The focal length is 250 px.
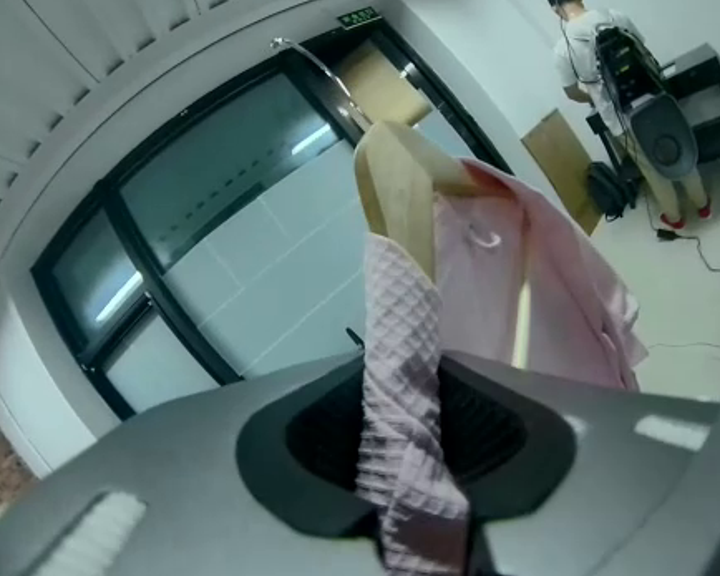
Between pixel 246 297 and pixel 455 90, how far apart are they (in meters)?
2.139

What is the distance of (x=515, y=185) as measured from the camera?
14.7cm

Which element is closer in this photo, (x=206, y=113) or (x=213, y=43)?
(x=213, y=43)

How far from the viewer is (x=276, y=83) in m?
1.439

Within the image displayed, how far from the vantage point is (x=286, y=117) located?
148.5cm

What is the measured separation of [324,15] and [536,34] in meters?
1.877

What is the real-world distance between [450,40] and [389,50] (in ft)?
1.756

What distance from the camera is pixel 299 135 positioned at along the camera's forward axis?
1.511 metres

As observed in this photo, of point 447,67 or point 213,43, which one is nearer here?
point 213,43

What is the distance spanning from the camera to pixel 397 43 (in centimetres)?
139.5

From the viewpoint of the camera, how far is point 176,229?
57.91 inches

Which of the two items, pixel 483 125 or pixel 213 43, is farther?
pixel 483 125

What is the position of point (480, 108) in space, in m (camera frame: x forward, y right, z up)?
(1.412, 0.883, 1.329)

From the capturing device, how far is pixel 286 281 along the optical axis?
1.579 m

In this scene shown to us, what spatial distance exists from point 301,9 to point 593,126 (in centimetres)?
223.2

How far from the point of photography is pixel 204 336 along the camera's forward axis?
1.533 metres

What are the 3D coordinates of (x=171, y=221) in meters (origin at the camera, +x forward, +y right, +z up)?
(1.460, -1.261, 0.374)

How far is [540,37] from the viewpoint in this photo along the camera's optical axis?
111.9cm

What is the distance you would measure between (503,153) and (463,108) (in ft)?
1.624

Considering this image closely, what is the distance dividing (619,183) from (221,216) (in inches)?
112.47

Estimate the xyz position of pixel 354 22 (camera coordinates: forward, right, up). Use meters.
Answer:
(1.105, -0.121, 1.753)
